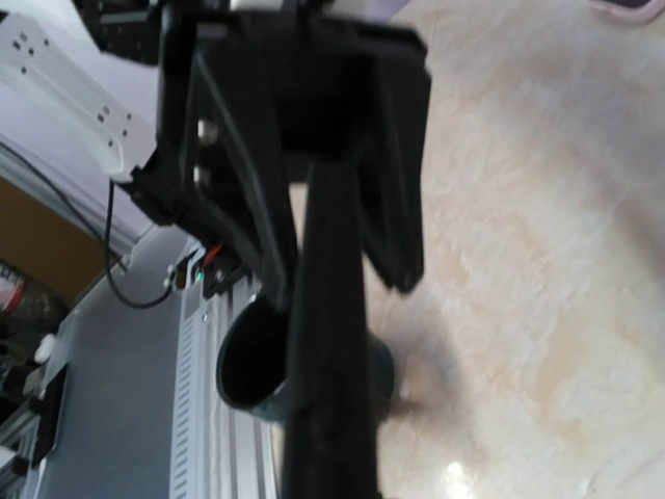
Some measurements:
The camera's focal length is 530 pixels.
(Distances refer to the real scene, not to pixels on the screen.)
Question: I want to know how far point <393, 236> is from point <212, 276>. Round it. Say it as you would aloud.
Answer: forty-six centimetres

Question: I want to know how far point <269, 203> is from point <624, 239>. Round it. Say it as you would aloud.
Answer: twenty-three centimetres

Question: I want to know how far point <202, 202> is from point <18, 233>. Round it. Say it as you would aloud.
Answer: one hundred fifty-three centimetres

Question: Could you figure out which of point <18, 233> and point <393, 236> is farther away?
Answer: point <18, 233>

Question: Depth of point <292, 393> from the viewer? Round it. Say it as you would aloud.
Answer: seven centimetres

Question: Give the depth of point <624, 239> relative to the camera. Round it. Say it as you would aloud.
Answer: twenty-eight centimetres

